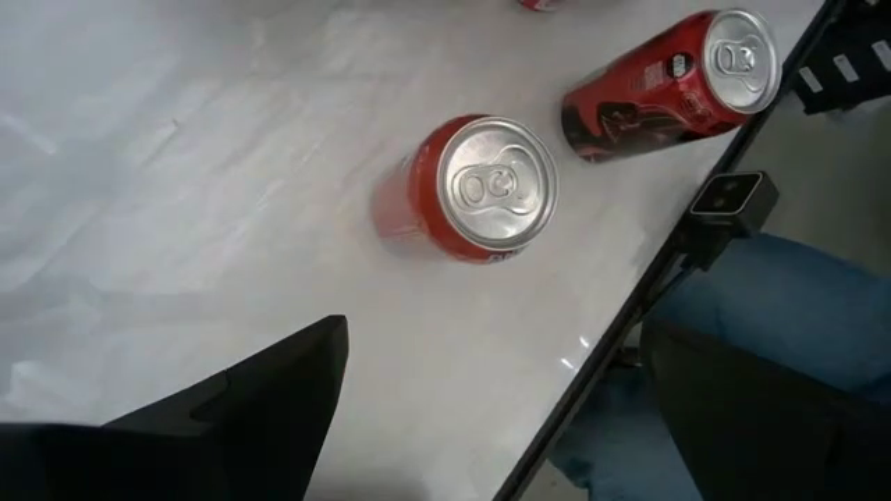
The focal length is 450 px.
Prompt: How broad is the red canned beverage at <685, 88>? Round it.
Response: My estimate is 6 cm.

